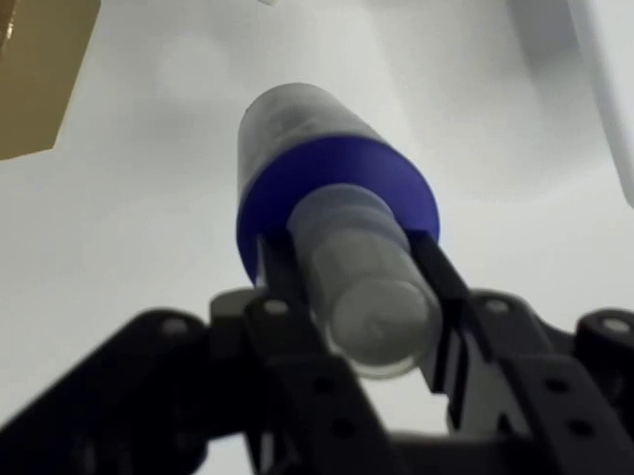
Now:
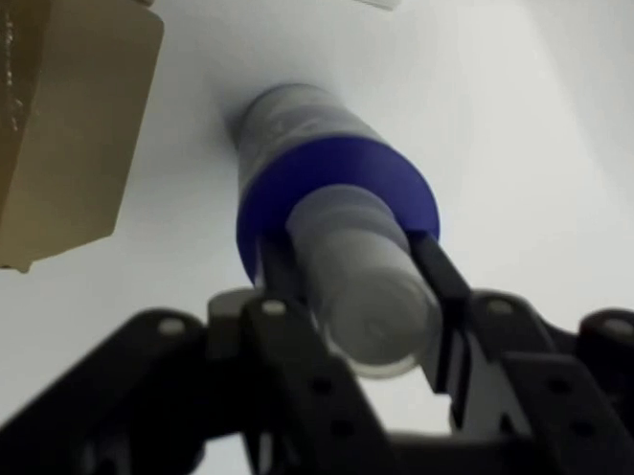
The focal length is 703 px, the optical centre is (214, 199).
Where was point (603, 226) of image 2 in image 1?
hidden
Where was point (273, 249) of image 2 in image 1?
on the gripper
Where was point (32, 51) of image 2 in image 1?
[5, 10]
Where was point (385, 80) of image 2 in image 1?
[263, 57]
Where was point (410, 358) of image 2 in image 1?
on the gripper
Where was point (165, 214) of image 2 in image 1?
[92, 141]
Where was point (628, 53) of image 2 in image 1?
[440, 55]
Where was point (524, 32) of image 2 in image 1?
[366, 32]
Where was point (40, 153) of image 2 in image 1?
[4, 83]
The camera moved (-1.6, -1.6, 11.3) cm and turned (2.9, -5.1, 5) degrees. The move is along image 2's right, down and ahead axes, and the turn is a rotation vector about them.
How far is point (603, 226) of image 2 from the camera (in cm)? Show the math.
Same point in image 1: hidden, so can't triangulate
Estimated depth ≈ 34.6 cm
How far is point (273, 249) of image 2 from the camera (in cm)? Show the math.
Same point in image 1: it moves with the camera, so can't triangulate
Estimated depth ≈ 15.4 cm
